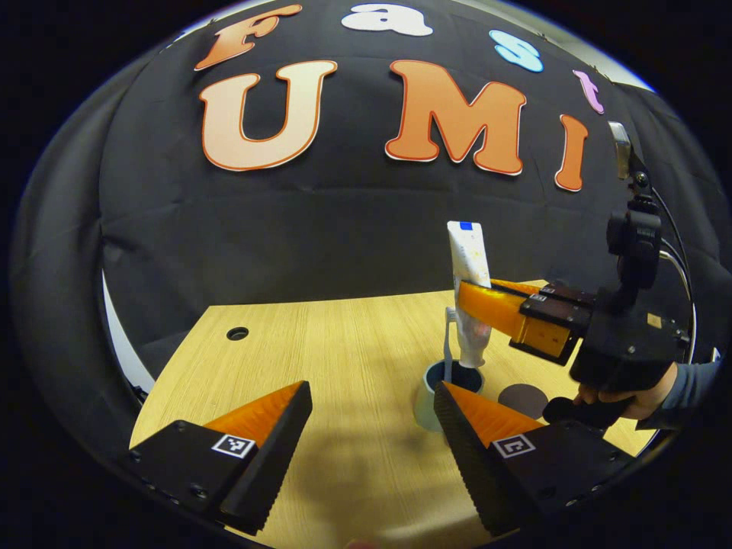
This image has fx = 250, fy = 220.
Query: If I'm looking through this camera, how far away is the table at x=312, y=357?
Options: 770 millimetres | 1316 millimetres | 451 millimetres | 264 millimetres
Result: 451 millimetres
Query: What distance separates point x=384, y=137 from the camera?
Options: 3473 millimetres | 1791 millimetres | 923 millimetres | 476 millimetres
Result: 476 millimetres
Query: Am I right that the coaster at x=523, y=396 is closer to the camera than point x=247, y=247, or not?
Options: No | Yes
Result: Yes
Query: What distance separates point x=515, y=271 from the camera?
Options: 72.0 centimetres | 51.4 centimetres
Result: 72.0 centimetres
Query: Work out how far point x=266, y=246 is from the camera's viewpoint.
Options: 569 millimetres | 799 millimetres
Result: 569 millimetres
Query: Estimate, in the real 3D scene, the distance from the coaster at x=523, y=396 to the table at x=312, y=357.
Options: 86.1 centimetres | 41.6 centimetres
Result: 41.6 centimetres
